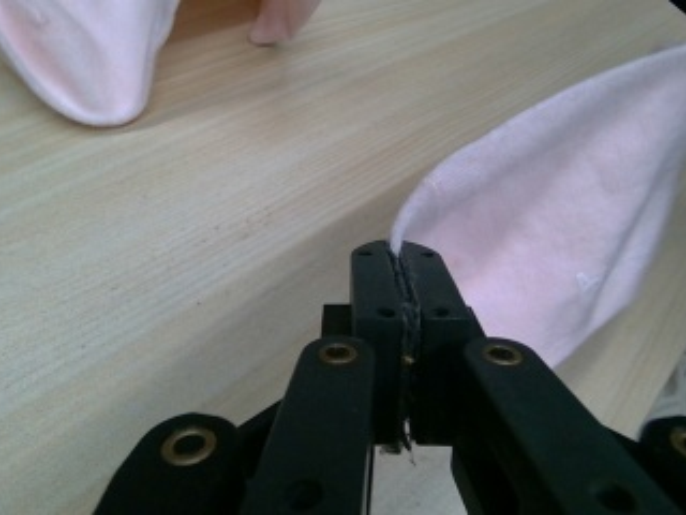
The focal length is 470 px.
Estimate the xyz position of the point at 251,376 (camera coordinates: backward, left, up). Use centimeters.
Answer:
(-14.3, 2.8, -3.6)

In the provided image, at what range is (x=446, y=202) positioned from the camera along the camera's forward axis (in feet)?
0.411

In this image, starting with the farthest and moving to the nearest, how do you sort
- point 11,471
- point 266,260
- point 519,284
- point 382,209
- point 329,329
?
point 382,209 → point 266,260 → point 519,284 → point 11,471 → point 329,329

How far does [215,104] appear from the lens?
190 millimetres

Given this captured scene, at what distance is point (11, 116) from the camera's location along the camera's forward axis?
16.2 cm

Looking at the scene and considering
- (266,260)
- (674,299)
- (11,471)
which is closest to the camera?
(11,471)

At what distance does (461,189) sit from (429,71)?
0.140 meters

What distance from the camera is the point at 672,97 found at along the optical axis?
0.141 meters

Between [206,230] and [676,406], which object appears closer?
[206,230]

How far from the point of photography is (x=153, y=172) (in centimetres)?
16.7

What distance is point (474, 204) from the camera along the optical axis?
0.131 m

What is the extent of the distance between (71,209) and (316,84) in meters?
0.115

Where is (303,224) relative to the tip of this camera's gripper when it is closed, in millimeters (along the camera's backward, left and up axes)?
(-61, 26, 20)

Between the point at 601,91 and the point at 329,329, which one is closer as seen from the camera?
the point at 329,329

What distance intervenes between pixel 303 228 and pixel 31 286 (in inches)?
3.43

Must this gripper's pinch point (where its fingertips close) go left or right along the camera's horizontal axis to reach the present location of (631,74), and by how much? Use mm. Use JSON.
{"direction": "right", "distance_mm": 66}

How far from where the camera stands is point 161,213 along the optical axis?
6.32 inches

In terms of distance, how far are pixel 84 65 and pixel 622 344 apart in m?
0.240

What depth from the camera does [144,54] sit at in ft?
0.616

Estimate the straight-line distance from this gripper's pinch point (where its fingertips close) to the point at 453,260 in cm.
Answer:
3.2

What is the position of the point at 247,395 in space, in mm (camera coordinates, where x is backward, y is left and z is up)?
(-140, 29, -41)

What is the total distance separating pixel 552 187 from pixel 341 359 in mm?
99

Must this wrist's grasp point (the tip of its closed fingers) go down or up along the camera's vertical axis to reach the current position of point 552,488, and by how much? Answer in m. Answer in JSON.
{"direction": "down", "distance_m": 0.016}

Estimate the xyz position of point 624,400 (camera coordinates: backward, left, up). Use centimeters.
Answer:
(-17.7, -11.0, -5.5)

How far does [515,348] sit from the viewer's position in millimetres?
72

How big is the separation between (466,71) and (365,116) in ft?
0.254

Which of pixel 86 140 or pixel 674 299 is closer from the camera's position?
pixel 86 140
